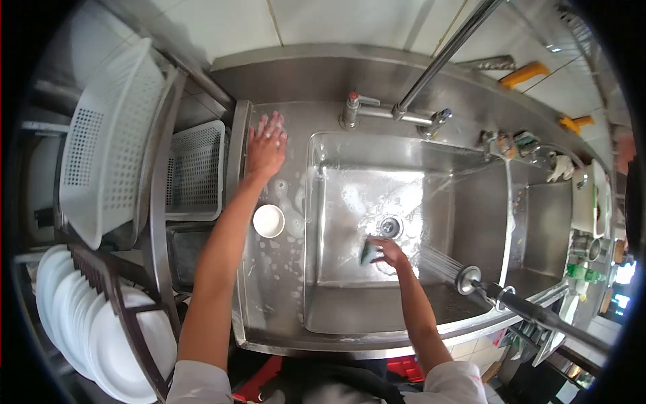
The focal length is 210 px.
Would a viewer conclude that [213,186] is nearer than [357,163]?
Yes

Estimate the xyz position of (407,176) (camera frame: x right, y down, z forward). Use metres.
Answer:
(0.352, -0.136, 0.846)

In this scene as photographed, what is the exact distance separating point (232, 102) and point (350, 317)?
3.042 ft

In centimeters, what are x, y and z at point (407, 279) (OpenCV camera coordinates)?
(21.7, 19.3, 50.8)

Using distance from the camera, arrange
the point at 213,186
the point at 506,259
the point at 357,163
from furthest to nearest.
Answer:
the point at 357,163 > the point at 213,186 > the point at 506,259

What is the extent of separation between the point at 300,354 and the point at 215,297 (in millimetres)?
344

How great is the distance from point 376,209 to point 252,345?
2.211 ft

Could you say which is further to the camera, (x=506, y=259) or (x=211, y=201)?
(x=211, y=201)

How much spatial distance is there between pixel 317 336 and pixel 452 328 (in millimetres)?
460

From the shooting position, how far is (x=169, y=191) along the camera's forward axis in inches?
25.44

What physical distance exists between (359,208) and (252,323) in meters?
0.58

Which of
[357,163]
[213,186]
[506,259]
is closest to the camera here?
[506,259]

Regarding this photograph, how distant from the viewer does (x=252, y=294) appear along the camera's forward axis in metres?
0.48

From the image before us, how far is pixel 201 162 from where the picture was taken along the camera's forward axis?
0.65 metres

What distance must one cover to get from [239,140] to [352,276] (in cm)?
67.7

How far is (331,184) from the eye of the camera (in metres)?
0.84

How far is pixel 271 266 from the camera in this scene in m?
0.48

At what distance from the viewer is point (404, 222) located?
847mm

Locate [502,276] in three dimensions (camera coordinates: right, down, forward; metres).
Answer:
(0.575, 0.224, 0.463)

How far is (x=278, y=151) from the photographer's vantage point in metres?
0.45

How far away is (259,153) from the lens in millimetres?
434

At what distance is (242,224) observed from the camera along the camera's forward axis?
1.163ft
